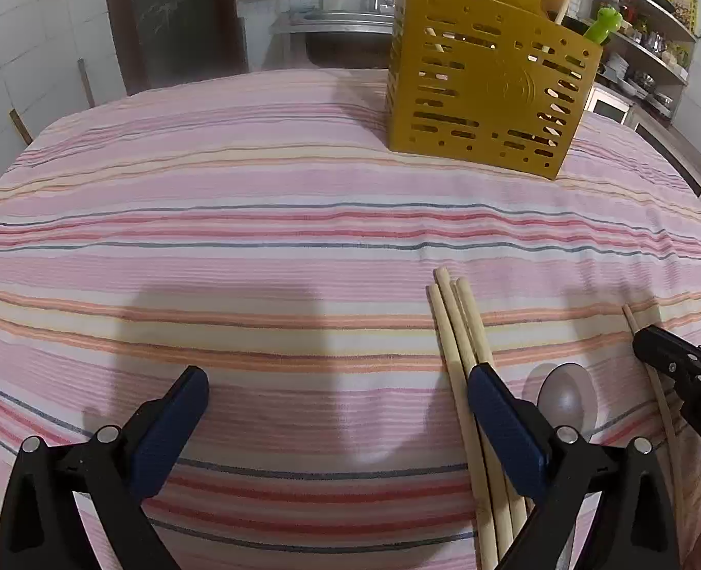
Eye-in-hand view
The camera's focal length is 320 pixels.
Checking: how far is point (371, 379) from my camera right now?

Depth: 4.7 inches.

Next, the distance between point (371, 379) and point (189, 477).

Roughly 3.2 inches in a straight line.

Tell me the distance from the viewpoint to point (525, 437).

Around 2.7 inches.

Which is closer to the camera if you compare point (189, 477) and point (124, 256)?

That would be point (189, 477).

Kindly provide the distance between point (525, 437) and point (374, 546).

The distance is about 2.5 inches.

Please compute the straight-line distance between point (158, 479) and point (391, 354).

Roughly 3.8 inches in a straight line.

